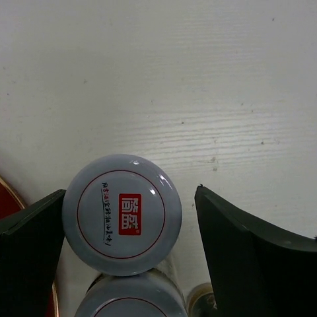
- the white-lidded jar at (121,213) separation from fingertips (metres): 0.021
